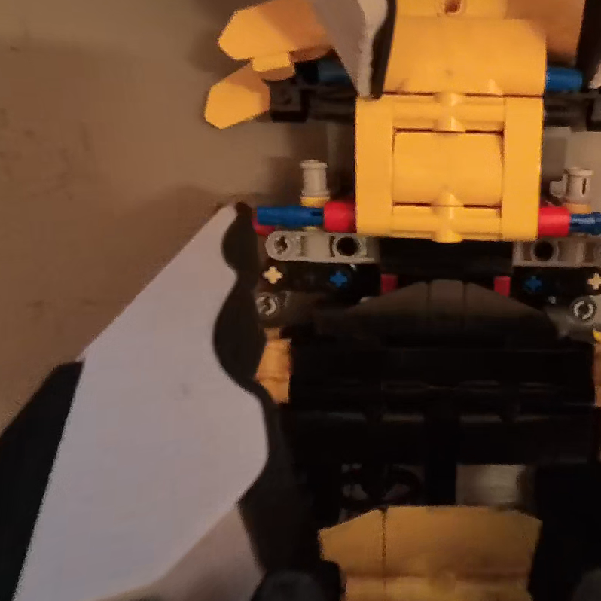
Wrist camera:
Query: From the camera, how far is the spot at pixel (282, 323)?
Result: Relative to the camera, the spot at pixel (282, 323) sits at a depth of 16.4cm.
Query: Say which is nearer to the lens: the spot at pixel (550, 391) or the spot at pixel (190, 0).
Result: Measured from the camera, the closer of the spot at pixel (550, 391) and the spot at pixel (190, 0) is the spot at pixel (550, 391).
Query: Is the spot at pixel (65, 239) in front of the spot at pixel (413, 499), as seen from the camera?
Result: No.
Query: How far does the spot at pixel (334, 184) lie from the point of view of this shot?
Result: The range from the camera to the spot at pixel (334, 184) is 15.9cm.
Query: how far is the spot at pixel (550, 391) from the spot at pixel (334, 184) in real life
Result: Measured in 3D, the distance from the spot at pixel (334, 184) to the spot at pixel (550, 391) is 7.6cm.
